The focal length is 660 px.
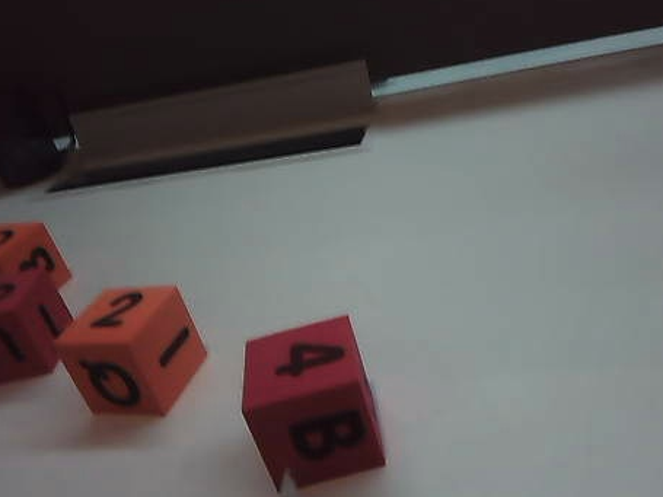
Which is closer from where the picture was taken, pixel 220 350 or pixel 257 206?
pixel 220 350

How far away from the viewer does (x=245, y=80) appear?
76.0 centimetres

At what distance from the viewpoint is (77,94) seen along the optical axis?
2.685ft

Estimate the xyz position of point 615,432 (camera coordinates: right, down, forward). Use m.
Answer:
(0.122, 0.079, 0.277)

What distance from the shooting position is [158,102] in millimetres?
773

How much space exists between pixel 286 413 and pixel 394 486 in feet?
0.19

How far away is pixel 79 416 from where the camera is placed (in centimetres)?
39.0

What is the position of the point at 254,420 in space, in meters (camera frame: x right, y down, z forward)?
(-0.033, 0.073, 0.282)

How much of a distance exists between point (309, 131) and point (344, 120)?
40 mm

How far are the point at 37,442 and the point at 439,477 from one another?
0.23 meters

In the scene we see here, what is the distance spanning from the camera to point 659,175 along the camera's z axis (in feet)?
1.49

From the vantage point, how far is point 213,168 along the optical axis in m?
0.71

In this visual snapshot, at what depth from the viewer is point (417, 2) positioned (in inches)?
26.60

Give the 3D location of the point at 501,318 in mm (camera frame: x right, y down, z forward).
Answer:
(95, 39, 363)

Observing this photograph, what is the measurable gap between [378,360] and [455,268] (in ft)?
0.31

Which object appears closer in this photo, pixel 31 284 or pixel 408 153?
pixel 31 284

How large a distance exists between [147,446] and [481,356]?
18.1 centimetres

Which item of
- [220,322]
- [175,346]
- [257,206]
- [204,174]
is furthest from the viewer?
[204,174]

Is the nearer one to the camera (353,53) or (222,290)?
(222,290)

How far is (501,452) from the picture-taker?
0.931 ft

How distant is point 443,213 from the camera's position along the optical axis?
0.49 m

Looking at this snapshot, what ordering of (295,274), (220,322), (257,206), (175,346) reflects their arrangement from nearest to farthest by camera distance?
(175,346) → (220,322) → (295,274) → (257,206)

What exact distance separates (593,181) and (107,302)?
33.7 centimetres
